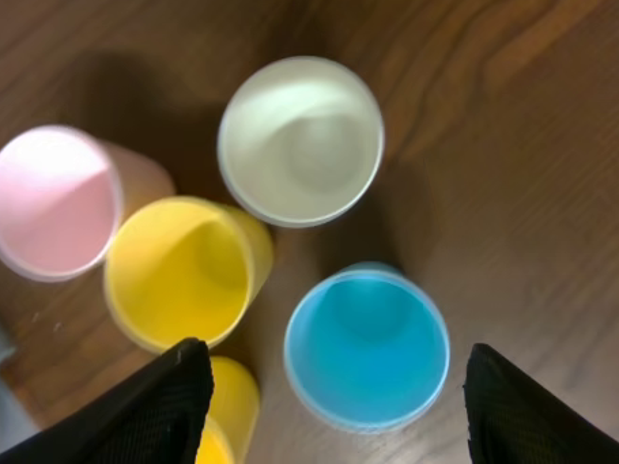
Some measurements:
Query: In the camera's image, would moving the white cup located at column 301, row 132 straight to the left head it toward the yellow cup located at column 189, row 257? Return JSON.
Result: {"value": "yes"}
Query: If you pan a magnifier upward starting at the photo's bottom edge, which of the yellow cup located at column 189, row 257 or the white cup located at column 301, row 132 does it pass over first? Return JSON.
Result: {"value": "the yellow cup"}
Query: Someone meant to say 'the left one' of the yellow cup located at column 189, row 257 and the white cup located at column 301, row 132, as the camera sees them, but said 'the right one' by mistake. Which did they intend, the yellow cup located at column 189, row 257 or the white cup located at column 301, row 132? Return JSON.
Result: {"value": "the yellow cup"}
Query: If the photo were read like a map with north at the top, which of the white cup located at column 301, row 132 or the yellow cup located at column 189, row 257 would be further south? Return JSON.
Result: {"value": "the yellow cup"}
